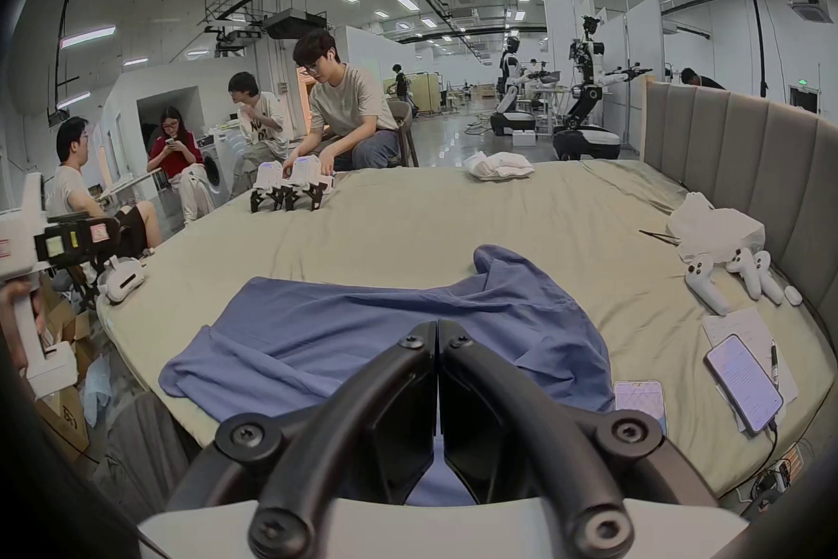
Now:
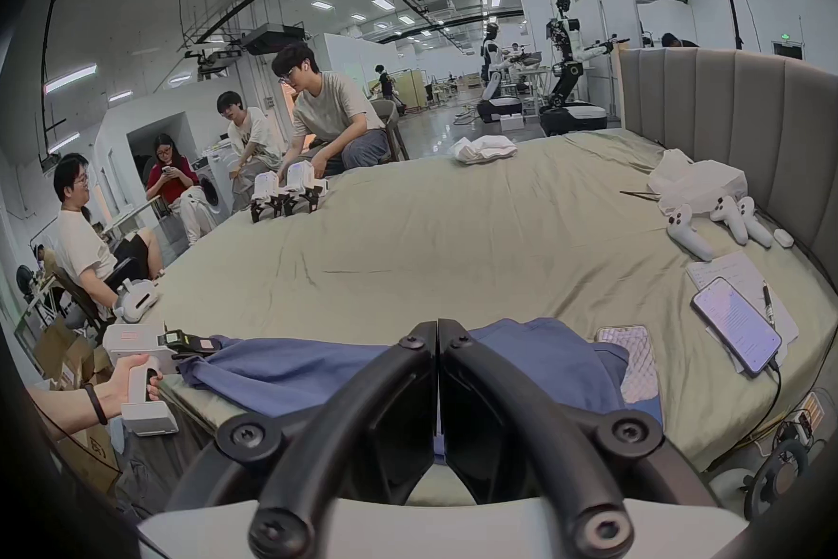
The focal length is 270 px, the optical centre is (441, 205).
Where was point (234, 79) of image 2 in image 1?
[251, 60]
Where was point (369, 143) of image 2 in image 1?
[381, 144]
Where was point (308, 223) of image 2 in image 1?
[309, 222]
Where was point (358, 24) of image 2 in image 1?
[381, 21]
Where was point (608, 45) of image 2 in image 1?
[630, 73]
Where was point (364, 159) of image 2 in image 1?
[374, 159]
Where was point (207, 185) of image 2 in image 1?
[209, 164]
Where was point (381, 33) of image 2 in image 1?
[402, 33]
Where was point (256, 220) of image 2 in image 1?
[254, 209]
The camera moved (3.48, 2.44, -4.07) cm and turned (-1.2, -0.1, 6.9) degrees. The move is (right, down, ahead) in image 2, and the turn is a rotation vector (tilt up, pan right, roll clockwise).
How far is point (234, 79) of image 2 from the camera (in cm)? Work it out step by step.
Match in image 1: (251, 60)
Lens distortion: too large to triangulate
Depth ≈ 568.4 cm
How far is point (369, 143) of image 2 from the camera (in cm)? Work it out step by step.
Match in image 1: (381, 144)
Lens distortion: small
Corrected for the turn = (381, 144) rotated by (1.2, 0.1, -6.9) degrees = (374, 146)
Shift in x = 374 - 369 = 5 px, too small to triangulate
Depth ≈ 140.7 cm
